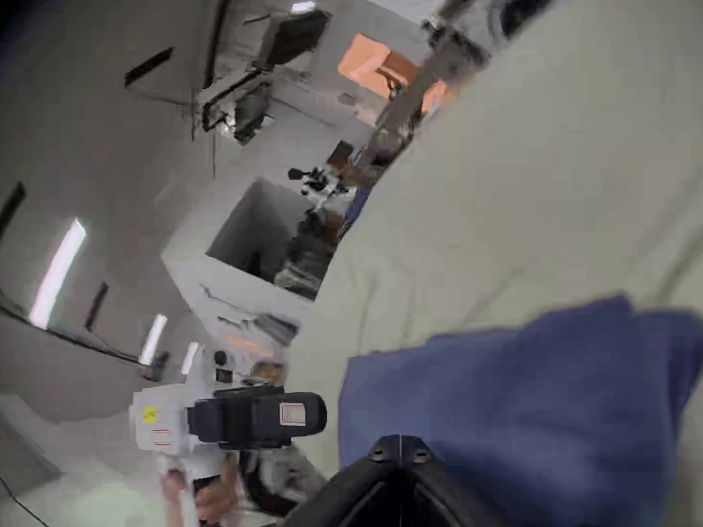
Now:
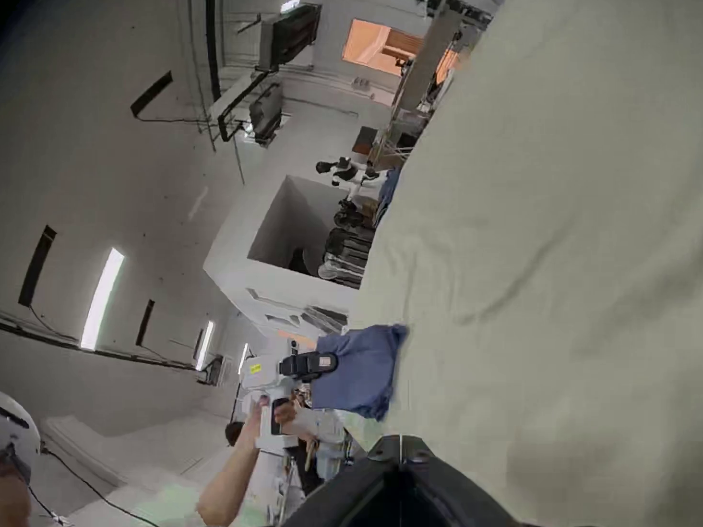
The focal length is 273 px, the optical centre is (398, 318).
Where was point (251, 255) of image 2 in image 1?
[210, 252]
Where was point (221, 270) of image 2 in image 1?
[178, 263]
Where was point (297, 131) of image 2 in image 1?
[277, 134]
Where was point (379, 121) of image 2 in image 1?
[358, 138]
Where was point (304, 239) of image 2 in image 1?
[264, 244]
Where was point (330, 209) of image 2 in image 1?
[294, 217]
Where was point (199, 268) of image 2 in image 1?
[157, 257]
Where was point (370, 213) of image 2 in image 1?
[334, 227]
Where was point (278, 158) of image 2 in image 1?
[253, 158]
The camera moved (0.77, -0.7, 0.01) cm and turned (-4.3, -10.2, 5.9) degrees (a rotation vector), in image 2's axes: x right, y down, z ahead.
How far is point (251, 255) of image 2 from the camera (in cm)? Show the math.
In image 1: (210, 252)
Lens distortion: too large to triangulate
Estimated depth ≈ 428.0 cm
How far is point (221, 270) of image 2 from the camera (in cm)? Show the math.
In image 1: (178, 263)
Lens distortion: too large to triangulate
Estimated depth ≈ 396.2 cm
